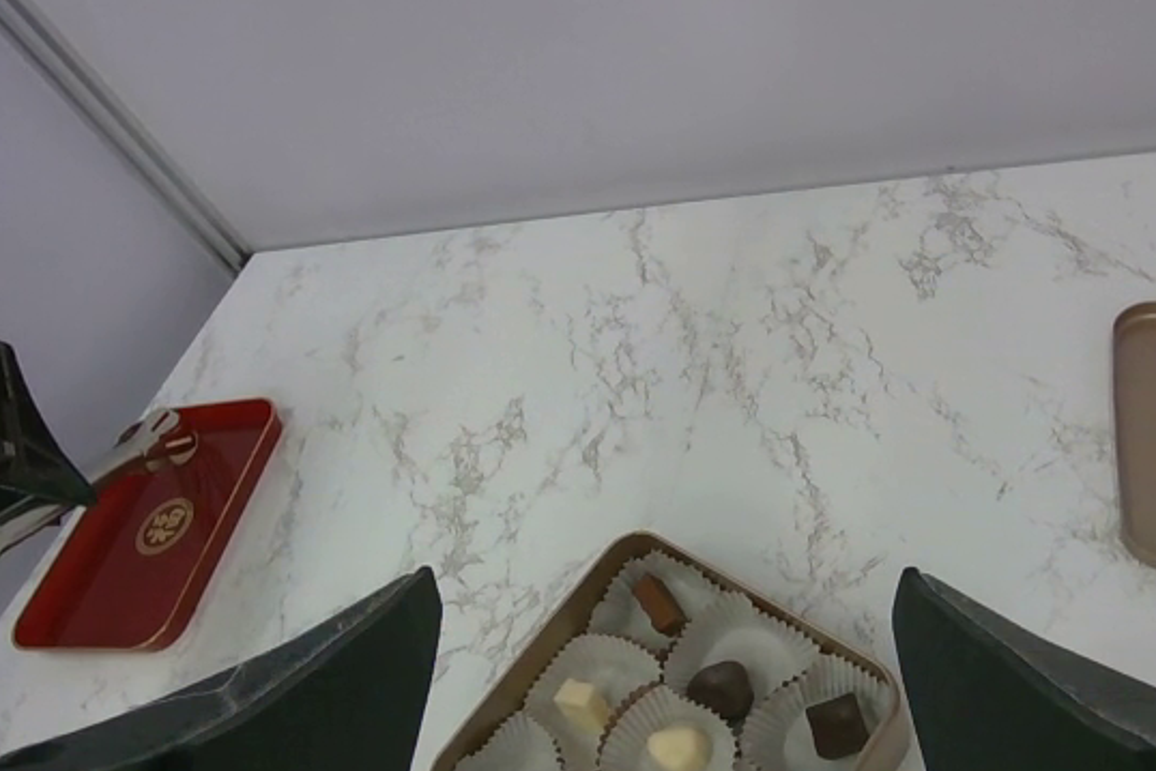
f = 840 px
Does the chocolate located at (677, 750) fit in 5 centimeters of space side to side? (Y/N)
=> Y.
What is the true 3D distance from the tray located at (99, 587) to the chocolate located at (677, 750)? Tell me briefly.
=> 54 centimeters
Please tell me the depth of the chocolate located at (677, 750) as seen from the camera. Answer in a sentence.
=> It's roughly 44 centimeters from the lens.
